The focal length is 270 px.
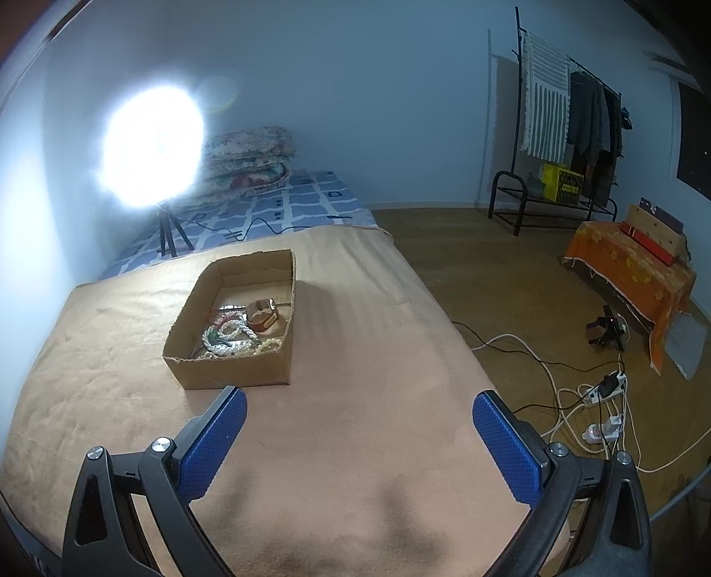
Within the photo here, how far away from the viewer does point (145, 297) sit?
19.52 inches

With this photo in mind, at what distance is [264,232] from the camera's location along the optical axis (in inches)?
29.46

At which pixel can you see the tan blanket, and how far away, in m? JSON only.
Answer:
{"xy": [356, 400], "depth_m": 0.314}

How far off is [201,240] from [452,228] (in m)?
1.42

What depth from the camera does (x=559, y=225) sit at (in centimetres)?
173.4

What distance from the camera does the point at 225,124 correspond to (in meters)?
1.22

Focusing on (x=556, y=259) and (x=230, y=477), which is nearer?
(x=230, y=477)

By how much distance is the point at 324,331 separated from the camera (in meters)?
0.41

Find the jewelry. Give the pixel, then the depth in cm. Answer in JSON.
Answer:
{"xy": [236, 333], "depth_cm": 39.0}

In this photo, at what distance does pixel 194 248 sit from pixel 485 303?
1054 mm

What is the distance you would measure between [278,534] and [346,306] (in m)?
0.35

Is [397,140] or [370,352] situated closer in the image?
[370,352]

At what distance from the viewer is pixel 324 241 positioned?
0.65 meters

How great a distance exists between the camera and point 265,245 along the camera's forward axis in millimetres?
649

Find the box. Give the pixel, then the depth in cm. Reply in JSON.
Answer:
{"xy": [231, 377], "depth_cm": 30.6}

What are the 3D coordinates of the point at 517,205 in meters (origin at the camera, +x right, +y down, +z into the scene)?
(1.375, -0.887, 1.928)

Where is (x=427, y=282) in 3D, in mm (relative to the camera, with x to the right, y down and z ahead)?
(298, -109, 1128)

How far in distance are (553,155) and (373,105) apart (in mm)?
1310

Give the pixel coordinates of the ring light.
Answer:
(151, 147)

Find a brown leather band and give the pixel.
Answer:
(263,315)

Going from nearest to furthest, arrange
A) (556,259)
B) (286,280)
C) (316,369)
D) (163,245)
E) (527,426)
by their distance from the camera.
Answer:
(527,426), (316,369), (286,280), (163,245), (556,259)

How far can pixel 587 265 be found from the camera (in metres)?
1.07
